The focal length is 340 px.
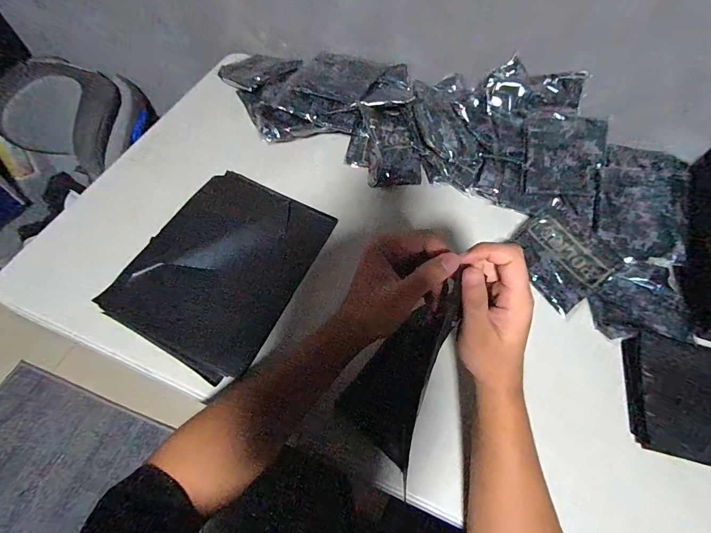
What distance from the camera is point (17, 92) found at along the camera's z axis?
2.833 feet

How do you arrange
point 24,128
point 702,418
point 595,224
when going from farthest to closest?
1. point 24,128
2. point 595,224
3. point 702,418

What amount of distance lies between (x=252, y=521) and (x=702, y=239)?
661 mm

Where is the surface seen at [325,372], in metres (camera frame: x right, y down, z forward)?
(-0.036, 0.129, 0.411)

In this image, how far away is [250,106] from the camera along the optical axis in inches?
23.13

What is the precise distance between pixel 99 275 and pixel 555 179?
0.767 metres

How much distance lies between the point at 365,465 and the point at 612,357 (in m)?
0.370

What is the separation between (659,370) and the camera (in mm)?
414

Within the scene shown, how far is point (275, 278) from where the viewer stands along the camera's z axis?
18.26 inches

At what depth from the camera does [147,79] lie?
33.47 inches

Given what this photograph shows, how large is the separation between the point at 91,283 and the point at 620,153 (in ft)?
2.958

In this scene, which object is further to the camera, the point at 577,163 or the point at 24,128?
the point at 24,128

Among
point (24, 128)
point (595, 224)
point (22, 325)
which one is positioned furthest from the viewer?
point (22, 325)

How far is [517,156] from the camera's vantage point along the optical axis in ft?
1.713

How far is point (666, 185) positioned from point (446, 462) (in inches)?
20.11

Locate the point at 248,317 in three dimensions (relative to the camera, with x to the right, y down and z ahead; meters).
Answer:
(-0.140, 0.066, 0.441)

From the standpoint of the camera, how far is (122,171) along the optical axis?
56.7 centimetres

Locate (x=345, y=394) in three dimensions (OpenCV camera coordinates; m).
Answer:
(-0.012, 0.152, 0.401)

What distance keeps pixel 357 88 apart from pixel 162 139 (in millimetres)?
361

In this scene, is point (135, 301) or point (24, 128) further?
point (24, 128)

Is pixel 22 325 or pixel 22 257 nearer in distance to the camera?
pixel 22 257

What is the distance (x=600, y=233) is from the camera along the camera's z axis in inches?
19.99

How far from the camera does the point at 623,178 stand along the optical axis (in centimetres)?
51.8
